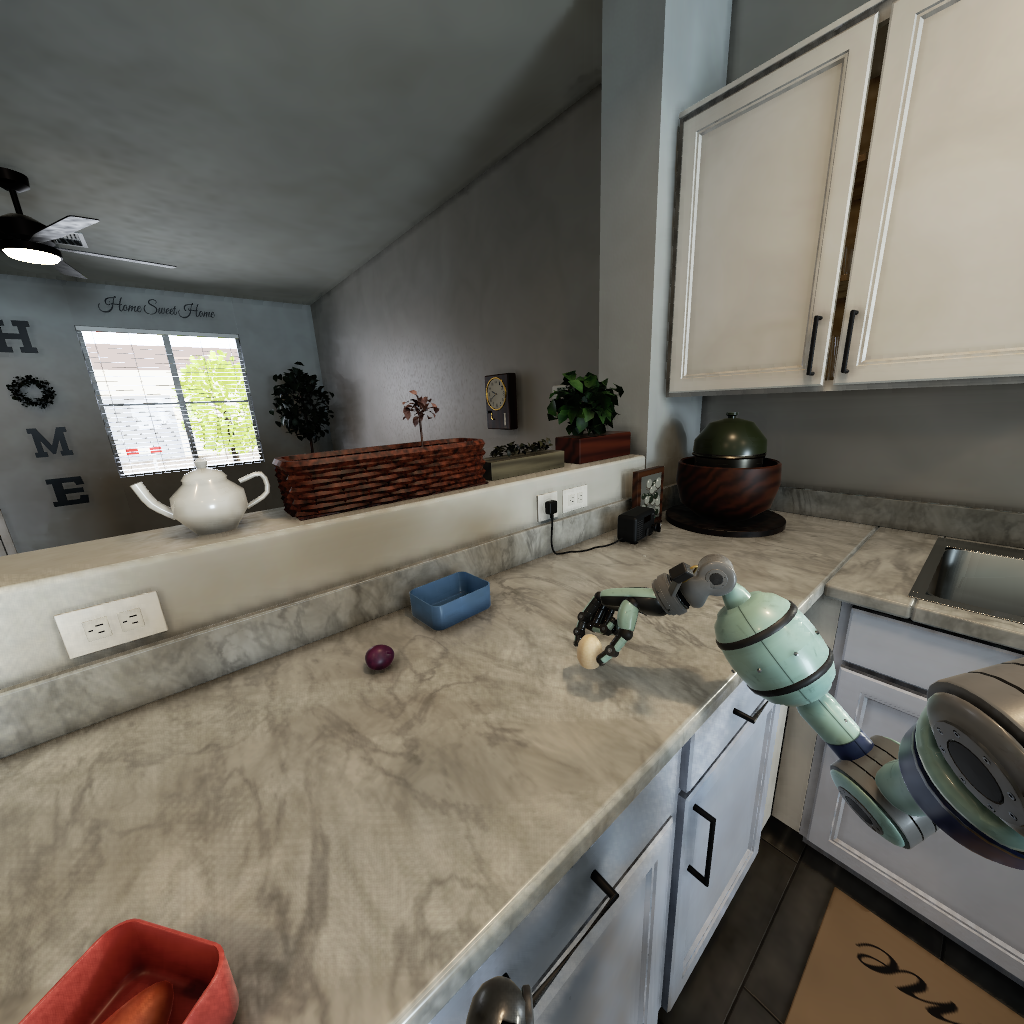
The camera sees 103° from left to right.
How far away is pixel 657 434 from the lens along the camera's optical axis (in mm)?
1588

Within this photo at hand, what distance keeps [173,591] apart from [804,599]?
4.198 feet

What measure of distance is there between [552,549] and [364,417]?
4.168 meters

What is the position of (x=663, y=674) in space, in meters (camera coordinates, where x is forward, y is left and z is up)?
(0.704, -0.263, -0.282)

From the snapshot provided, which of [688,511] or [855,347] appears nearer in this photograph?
[855,347]

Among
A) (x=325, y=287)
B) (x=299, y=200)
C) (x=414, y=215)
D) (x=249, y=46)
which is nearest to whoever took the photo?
(x=249, y=46)

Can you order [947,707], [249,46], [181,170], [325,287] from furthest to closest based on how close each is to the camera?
1. [325,287]
2. [181,170]
3. [249,46]
4. [947,707]

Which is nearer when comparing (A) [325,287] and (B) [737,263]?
(B) [737,263]

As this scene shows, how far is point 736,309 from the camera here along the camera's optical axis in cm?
132.0

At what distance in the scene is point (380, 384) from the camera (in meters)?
4.256

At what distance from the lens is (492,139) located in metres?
2.185

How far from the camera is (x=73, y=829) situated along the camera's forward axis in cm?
48.4

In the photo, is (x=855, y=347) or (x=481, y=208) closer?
(x=855, y=347)

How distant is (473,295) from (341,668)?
107.06 inches

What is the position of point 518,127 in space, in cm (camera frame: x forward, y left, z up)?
(209.9, -3.4, 198.9)

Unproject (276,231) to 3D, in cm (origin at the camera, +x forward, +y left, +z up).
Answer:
(317.5, 184.3, 219.5)

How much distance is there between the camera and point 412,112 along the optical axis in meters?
1.956

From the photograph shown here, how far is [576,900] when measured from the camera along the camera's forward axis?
0.510 metres

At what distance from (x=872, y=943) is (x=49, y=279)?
7.071m

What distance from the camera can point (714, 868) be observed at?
3.051 feet

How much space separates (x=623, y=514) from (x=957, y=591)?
97.6 cm

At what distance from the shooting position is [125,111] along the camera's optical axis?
6.117 ft

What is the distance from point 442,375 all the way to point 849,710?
3138 mm
